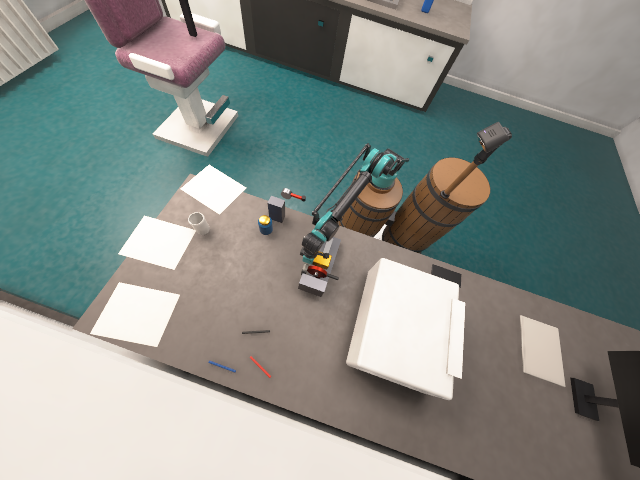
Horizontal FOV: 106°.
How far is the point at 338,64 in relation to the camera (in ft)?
10.101

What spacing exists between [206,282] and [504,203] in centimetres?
317.8

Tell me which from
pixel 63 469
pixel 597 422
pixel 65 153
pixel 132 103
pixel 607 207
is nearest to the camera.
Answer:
pixel 63 469

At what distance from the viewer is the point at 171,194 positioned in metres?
2.303

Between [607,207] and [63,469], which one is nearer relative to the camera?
[63,469]

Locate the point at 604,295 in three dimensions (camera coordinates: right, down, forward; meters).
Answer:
(2.845, 0.555, 2.417)

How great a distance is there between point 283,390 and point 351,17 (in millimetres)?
3506

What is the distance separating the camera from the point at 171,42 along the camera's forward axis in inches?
76.54

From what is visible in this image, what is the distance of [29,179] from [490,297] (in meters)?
3.805

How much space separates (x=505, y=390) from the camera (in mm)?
1189

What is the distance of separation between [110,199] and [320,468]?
2.819m

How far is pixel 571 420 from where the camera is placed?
1.167 metres

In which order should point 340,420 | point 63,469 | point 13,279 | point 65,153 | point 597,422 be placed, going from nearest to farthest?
point 63,469 < point 340,420 < point 597,422 < point 13,279 < point 65,153

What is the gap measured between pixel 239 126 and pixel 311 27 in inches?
56.71

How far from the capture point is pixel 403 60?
9.250 ft

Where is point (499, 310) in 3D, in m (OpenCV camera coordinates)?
(1.014, 0.398, 1.365)

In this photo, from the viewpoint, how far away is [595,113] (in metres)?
3.477

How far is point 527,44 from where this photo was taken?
10.148 ft

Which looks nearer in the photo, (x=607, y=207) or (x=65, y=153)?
(x=65, y=153)

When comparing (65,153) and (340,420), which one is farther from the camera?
(65,153)

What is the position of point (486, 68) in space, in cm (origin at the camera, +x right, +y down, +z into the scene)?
(236.2, -243.3, 342.9)

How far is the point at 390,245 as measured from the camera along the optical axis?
1.457 meters

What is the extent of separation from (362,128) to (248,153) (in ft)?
4.732
